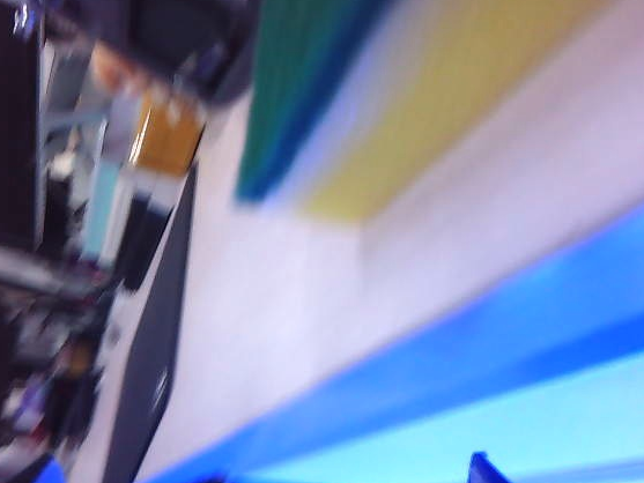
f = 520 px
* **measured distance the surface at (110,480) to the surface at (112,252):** 379 mm
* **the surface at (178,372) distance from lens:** 309 mm
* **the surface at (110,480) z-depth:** 482 mm
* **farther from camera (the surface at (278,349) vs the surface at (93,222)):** the surface at (93,222)
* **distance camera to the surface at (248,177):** 108 mm
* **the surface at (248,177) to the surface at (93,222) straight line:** 705 mm
